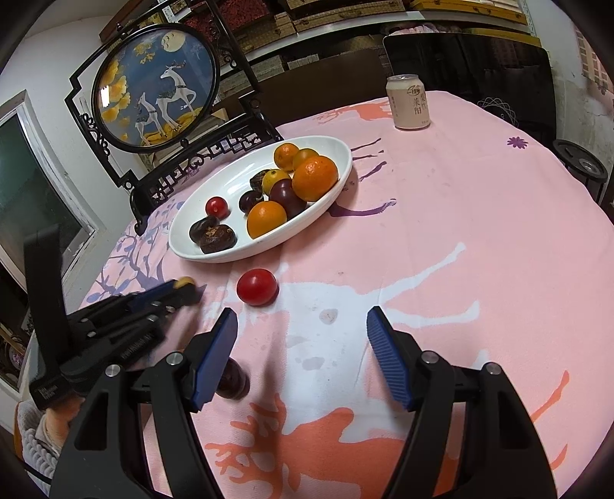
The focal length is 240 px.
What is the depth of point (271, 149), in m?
0.372
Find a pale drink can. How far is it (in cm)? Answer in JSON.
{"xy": [407, 102], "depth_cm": 28.6}
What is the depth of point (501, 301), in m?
0.112
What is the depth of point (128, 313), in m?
0.171
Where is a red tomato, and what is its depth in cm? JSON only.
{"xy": [256, 286], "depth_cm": 17.9}
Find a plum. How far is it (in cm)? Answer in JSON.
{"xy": [231, 380], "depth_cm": 13.1}
